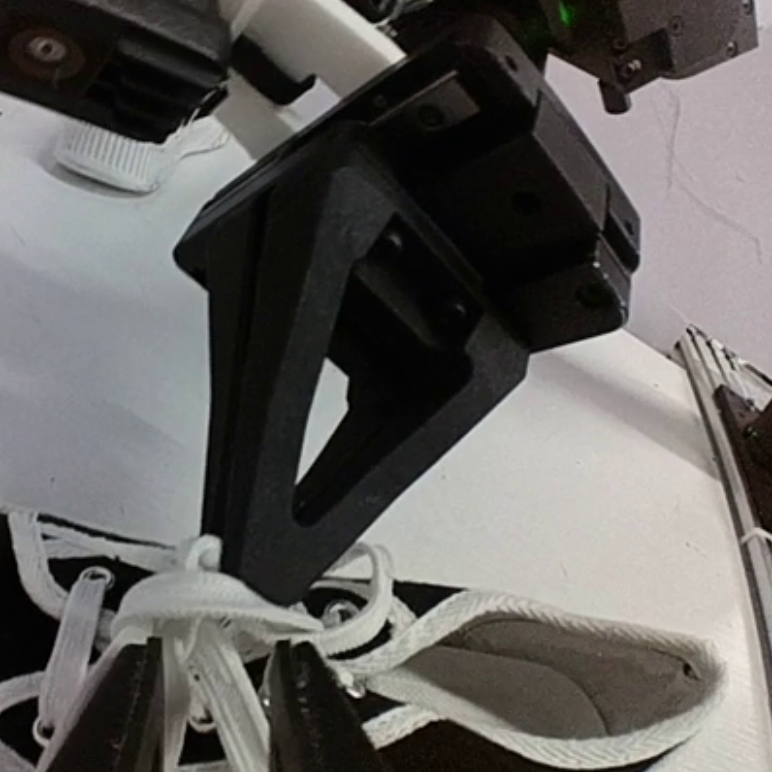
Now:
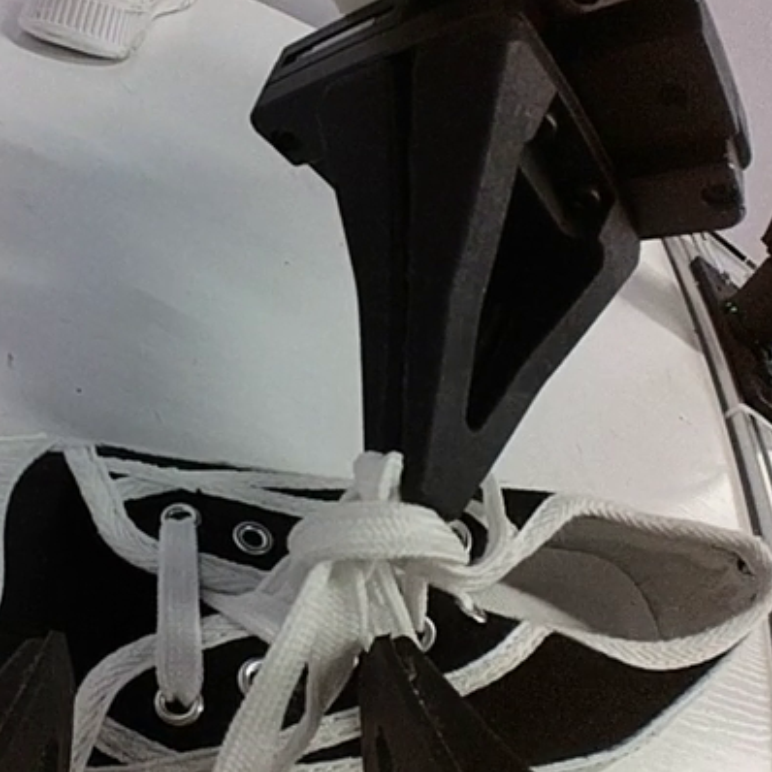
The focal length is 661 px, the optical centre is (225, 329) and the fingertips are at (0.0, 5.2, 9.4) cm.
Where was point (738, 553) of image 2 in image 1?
[682, 657]
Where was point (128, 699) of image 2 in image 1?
[10, 719]
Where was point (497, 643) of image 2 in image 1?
[369, 718]
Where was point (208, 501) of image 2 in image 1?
[125, 568]
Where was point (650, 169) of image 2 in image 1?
[526, 278]
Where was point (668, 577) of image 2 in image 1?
[615, 684]
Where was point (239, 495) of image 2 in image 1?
[154, 567]
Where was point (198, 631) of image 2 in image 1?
[84, 671]
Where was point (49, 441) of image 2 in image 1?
out of view
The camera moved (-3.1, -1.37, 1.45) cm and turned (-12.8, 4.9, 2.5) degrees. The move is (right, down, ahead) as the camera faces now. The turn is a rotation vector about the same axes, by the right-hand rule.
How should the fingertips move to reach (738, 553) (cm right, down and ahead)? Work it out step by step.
In image 1: (682, 657)
Lens distortion: too large to triangulate
Depth by eye: about 13.2 cm
Right of the camera: about 13.6 cm
Down from the camera: about 6.0 cm
Offset = (right, down, depth) - fingertips = (13.6, 6.0, 13.2) - (0.0, 5.2, 9.4) = (13.6, 0.8, 3.8) cm
Between the fingers? no
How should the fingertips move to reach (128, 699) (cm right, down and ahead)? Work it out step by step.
In image 1: (10, 719)
Lens distortion: too large to triangulate
Depth by eye: about 10.3 cm
Right of the camera: about -1.7 cm
Down from the camera: about 6.5 cm
Offset = (right, down, depth) - fingertips = (-1.7, 6.5, 10.3) - (0.0, 5.2, 9.4) = (-1.7, 1.3, 0.9) cm
Between the fingers? maybe
